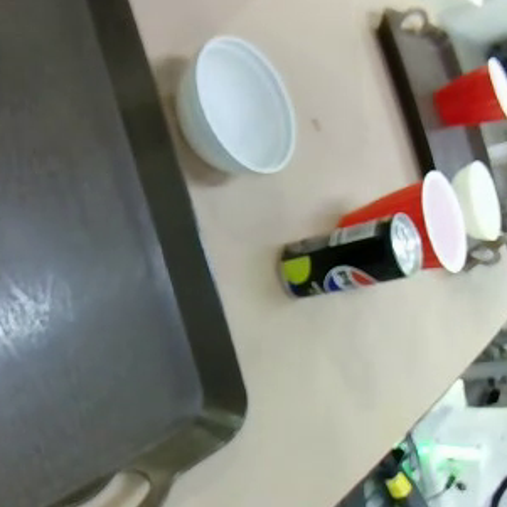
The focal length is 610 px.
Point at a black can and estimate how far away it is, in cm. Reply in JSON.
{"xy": [361, 256], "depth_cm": 46.8}
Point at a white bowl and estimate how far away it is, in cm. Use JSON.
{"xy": [233, 105], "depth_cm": 49.9}
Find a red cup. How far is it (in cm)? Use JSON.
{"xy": [480, 96], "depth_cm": 79.9}
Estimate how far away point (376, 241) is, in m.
0.45
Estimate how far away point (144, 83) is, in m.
0.41
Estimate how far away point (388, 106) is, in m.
0.74
